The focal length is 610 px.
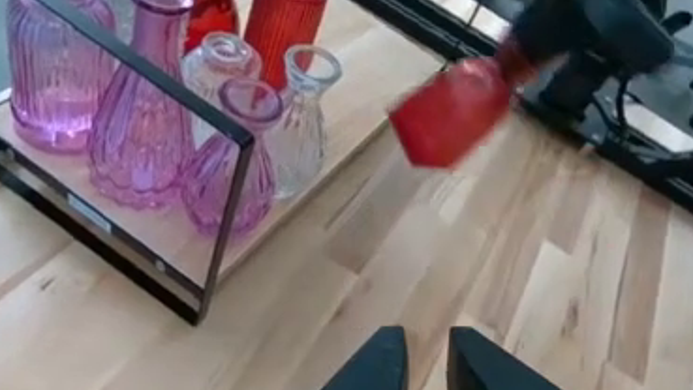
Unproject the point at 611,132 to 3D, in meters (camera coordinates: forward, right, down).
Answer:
(0.741, 0.327, -0.077)

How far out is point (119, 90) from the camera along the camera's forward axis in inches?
14.79

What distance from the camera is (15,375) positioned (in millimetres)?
362

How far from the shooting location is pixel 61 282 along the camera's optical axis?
411mm

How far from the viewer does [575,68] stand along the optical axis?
71.2 centimetres

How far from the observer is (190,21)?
0.511 meters

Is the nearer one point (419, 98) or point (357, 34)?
point (419, 98)

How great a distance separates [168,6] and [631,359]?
477 mm

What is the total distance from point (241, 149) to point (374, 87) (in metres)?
0.324

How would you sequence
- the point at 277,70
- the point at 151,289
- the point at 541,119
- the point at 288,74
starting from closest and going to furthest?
the point at 288,74 → the point at 151,289 → the point at 277,70 → the point at 541,119

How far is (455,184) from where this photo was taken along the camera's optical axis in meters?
0.616

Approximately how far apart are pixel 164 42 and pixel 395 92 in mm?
297

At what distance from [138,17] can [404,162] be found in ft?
1.076

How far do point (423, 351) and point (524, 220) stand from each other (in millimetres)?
215

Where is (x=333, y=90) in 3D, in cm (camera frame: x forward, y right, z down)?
(57.5, -1.1, -9.5)

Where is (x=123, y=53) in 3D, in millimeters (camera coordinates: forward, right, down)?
(315, -111, -70)

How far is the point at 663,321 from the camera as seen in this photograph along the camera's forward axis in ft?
1.900

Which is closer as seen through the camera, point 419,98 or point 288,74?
point 288,74

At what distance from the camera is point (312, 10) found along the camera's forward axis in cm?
45.5

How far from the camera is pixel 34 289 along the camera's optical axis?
40.3 cm

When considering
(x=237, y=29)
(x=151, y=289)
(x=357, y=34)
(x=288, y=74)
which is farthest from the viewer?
(x=357, y=34)

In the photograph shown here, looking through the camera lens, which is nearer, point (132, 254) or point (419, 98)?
point (132, 254)

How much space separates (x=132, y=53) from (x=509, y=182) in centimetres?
43.9
